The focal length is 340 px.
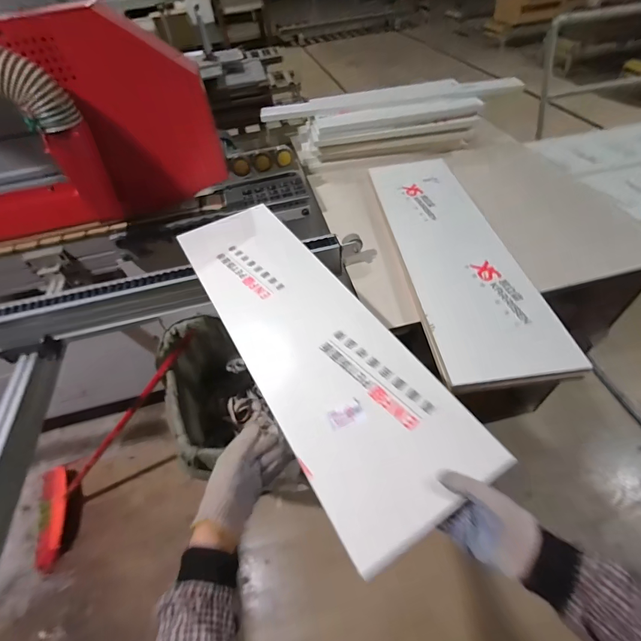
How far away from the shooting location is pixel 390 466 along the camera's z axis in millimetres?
463

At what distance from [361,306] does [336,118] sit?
82.2 cm

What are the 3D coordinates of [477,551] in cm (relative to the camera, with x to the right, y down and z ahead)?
(19.0, 28.0, 40.9)

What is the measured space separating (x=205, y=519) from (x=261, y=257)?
0.54 m

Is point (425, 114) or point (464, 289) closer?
point (464, 289)

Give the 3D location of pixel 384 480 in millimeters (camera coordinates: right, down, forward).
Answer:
(86, 215, 454)

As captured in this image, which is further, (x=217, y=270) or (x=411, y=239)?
(x=411, y=239)

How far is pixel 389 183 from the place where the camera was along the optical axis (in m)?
1.04

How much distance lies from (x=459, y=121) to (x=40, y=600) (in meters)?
2.17

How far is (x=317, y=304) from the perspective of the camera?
2.171ft

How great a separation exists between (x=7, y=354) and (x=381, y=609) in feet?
4.27

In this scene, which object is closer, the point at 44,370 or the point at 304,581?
the point at 44,370

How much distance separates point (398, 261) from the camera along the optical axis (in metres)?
0.85

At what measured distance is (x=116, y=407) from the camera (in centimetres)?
176.3

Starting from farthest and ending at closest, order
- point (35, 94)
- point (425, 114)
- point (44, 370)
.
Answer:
1. point (425, 114)
2. point (44, 370)
3. point (35, 94)

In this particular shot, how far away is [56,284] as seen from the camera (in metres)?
0.99

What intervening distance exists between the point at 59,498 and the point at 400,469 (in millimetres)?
1546

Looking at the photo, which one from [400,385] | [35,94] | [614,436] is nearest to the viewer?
[400,385]

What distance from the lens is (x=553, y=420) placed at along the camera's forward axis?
56.33 inches

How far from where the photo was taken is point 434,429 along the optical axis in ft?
1.59

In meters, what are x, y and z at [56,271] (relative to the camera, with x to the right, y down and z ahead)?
(-0.767, -0.144, 0.981)

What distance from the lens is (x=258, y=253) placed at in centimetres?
78.8

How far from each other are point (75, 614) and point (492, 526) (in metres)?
1.51
